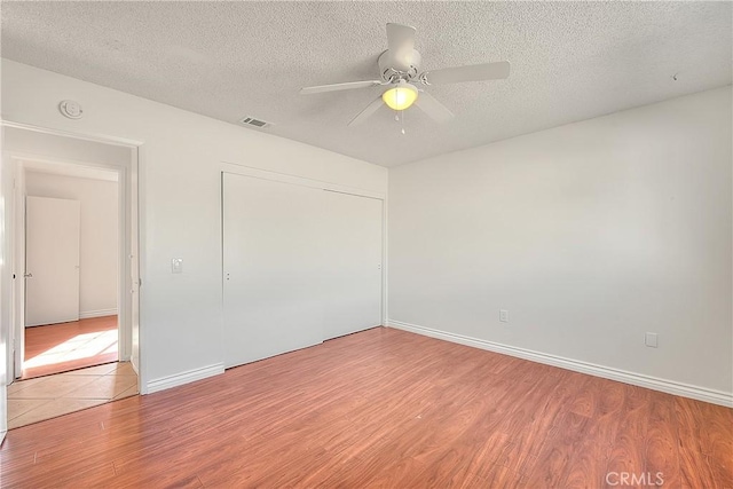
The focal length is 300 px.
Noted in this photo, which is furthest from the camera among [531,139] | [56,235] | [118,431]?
[56,235]

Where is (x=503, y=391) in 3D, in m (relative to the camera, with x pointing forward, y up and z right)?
(2.56, -1.25, 1.16)

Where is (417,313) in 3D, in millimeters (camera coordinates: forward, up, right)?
(4320, -987, 732)

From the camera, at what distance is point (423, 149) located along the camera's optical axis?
3.80m

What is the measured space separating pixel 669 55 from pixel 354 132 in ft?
8.06

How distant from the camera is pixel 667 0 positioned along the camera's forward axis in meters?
1.52

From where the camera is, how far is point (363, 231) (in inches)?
174

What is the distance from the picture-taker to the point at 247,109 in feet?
8.86

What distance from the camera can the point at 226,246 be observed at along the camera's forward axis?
118 inches

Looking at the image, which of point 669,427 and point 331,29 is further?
point 669,427

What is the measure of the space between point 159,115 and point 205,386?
2.38 meters

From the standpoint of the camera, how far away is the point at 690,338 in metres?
2.46

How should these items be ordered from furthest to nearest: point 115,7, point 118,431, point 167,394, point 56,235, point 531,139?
1. point 56,235
2. point 531,139
3. point 167,394
4. point 118,431
5. point 115,7

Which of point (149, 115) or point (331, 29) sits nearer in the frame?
point (331, 29)

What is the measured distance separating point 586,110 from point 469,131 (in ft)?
3.35

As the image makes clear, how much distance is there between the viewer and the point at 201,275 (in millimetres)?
2822

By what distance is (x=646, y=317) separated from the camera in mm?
2635

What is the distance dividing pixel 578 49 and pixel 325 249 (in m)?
3.05

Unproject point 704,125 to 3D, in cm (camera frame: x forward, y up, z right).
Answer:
(240, 95, 270)

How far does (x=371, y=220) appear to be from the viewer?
14.9 feet

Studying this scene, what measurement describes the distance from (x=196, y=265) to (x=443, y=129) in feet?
9.15

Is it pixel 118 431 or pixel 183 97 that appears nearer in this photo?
pixel 118 431

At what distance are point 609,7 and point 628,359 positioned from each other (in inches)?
109
